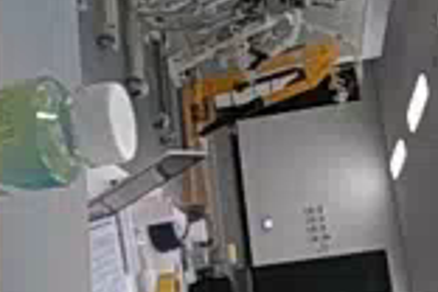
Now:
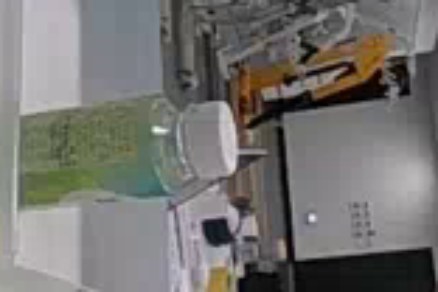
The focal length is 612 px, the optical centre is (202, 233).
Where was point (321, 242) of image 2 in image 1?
[277, 248]
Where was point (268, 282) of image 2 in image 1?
[220, 287]
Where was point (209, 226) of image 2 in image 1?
[154, 231]
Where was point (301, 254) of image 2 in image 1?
[259, 259]
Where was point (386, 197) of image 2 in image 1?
[340, 201]
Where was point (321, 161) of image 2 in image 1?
[275, 167]
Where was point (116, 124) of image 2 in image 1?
out of view
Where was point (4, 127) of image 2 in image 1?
out of view
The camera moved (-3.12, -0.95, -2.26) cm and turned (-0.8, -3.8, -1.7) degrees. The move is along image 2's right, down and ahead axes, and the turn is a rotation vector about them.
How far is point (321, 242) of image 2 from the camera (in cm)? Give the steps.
Same point in image 1: (277, 248)
Lens distortion: small
Corrected for the turn = (277, 248) rotated by (0.8, 3.8, 1.7) degrees = (318, 242)
Disparity in x = 318 - 321 = -3 px, too small to triangulate
Depth by eye: about 963.8 cm
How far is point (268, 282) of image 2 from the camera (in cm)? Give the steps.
Same point in image 1: (220, 287)
Lens distortion: small
Corrected for the turn = (220, 287) rotated by (0.8, 3.8, 1.7) degrees = (259, 280)
Disparity in x = 259 - 268 = -9 px, too small to triangulate
Depth by eye: about 195.8 cm
